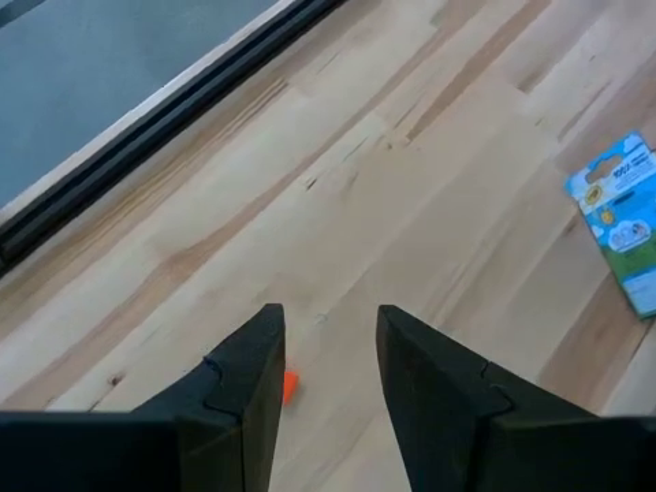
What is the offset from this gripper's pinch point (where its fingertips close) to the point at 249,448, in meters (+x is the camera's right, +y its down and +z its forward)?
(-0.014, 0.008, -0.049)

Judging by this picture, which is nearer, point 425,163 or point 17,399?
point 17,399

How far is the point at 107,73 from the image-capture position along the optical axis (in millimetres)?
1483

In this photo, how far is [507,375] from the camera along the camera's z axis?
73 millimetres

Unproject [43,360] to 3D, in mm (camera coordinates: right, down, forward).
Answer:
(-193, 77, 284)

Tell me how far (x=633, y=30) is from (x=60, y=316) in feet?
1.883

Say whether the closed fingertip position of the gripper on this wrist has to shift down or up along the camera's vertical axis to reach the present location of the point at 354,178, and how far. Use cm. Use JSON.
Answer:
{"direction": "up", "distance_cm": 7.5}

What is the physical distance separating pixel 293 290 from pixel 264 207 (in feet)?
0.230

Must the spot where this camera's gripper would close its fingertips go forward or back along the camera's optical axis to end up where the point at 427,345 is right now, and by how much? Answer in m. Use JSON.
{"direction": "back", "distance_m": 0.027}

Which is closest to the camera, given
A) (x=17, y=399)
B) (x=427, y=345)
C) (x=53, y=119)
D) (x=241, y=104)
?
(x=427, y=345)

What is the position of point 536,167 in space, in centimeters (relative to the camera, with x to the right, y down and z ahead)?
(17.4, -6.6, 38.3)

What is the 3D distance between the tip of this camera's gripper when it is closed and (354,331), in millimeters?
211

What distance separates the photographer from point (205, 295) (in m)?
0.313

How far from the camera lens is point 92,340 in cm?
29.2

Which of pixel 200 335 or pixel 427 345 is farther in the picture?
pixel 200 335

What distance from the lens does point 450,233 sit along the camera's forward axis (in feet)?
1.155

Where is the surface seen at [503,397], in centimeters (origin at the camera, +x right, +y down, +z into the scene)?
(2.5, 2.2, 6.5)

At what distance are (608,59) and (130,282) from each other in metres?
0.473

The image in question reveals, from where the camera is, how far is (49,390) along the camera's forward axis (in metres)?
0.278

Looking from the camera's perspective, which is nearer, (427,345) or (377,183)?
(427,345)

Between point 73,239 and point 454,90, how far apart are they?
1.118ft

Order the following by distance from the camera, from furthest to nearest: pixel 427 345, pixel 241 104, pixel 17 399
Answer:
pixel 241 104, pixel 17 399, pixel 427 345

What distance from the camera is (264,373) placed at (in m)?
0.070

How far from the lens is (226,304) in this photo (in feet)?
1.024

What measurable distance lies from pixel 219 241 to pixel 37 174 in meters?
1.313

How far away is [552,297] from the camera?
34.2 cm

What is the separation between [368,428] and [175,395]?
10.13 inches
